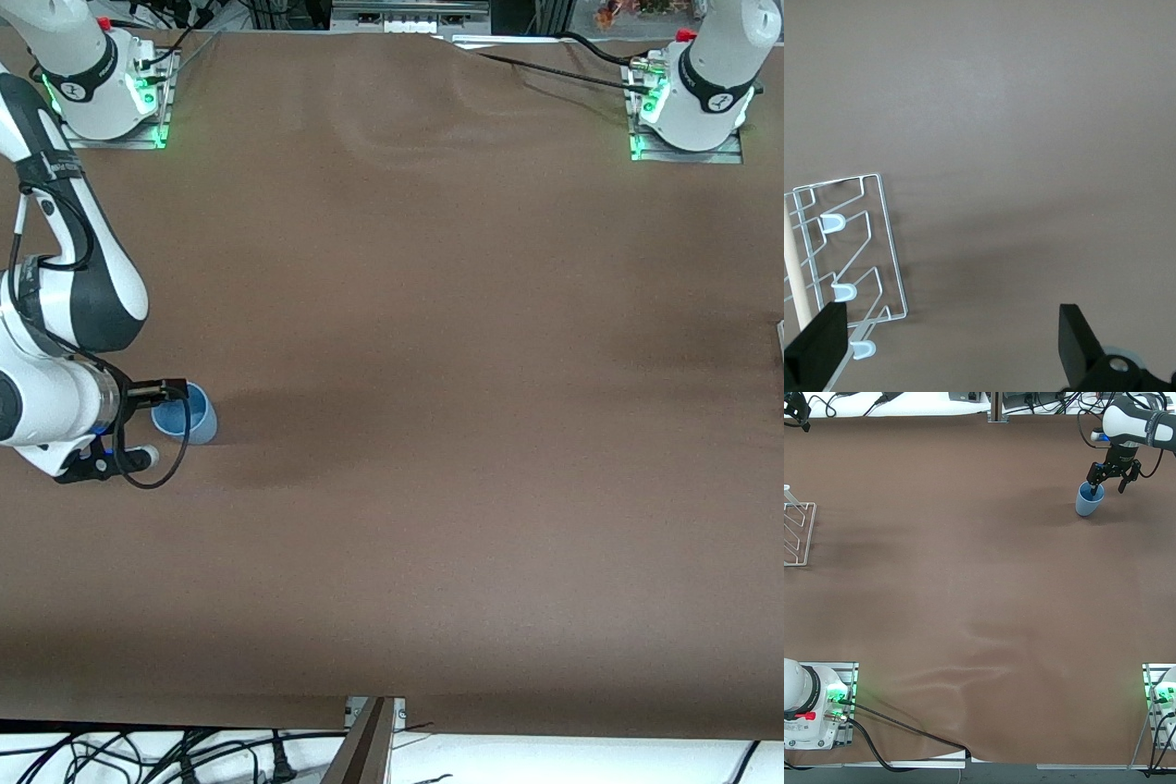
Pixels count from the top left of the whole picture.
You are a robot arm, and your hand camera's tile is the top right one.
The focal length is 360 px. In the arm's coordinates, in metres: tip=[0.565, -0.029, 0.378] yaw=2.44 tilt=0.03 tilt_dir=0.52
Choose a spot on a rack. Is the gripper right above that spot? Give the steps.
Rack: at (850, 245)
Spot straight below the gripper: (973, 187)
Error right in the image ≈ -0.188 m
Error up in the image ≈ -0.086 m
Image right, in the arm's axes = (cos(yaw), sin(yaw)) = (cos(2.44), sin(2.44)) = (-0.764, 0.645)
Image up, in the arm's axes = (-sin(yaw), cos(yaw)) = (-0.645, -0.764)
Move = error right × image right + error up × image up = -0.188 × (-0.764, 0.645) + (-0.086) × (-0.645, -0.764) = (0.199, -0.056) m
New position = tip + move = (0.565, -0.029) + (0.199, -0.056) = (0.764, -0.085) m
Length of the move = √(0.199² + (-0.056)²) = 0.207 m
Lined up (within 0.02 m)? 0.207 ≥ 0.02, so no
